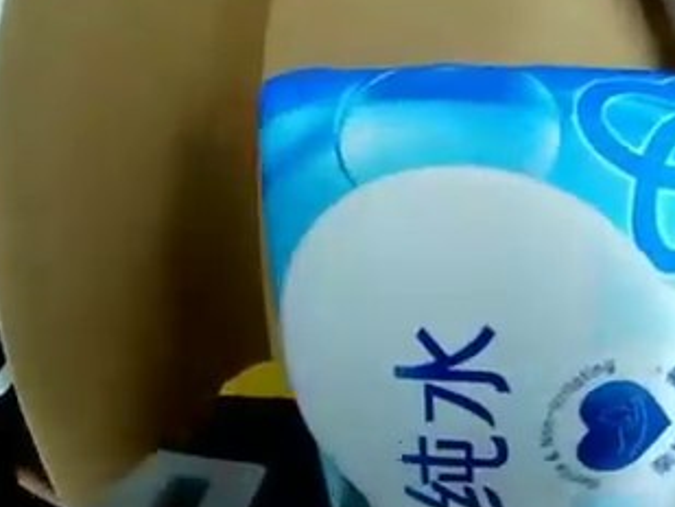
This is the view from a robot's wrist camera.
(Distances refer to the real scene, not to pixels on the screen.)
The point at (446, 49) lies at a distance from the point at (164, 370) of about 11 centimetres.
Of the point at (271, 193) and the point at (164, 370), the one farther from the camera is the point at (164, 370).
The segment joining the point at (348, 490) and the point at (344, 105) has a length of 7 centimetres.
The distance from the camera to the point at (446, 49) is 11 centimetres.
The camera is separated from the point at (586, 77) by 6 centimetres.
